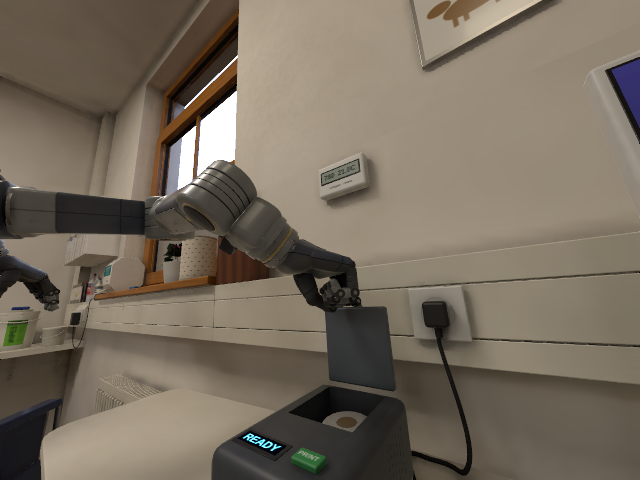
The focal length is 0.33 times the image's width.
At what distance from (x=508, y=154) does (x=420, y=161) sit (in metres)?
0.155

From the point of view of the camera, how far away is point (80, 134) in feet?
7.394

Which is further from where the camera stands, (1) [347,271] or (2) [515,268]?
(2) [515,268]

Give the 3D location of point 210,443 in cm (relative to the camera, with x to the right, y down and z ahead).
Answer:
(-19.9, 36.9, 42.8)

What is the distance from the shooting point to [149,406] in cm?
60.1

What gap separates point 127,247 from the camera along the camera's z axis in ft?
5.294

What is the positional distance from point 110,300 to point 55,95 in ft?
7.055

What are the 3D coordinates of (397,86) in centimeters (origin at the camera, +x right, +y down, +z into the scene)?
(19.4, -38.4, 59.0)

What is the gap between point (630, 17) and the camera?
0.371 metres

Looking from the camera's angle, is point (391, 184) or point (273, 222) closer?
point (273, 222)

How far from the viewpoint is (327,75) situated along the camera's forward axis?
0.737m

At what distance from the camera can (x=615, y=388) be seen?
32.4 cm

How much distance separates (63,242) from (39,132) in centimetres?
97.1

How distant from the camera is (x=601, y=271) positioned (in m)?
0.296

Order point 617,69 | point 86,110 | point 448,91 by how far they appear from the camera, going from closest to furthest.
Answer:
point 617,69, point 448,91, point 86,110

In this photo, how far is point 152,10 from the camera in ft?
5.073

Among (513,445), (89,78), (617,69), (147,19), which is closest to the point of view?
(617,69)

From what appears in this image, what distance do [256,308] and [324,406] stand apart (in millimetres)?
352

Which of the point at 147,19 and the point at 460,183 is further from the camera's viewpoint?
the point at 147,19

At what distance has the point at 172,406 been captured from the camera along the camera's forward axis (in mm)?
593

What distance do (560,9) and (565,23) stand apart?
33 millimetres

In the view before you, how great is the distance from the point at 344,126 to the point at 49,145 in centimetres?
286.3

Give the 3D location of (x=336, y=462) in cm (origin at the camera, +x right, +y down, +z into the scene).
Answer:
(1.4, 19.0, 20.1)
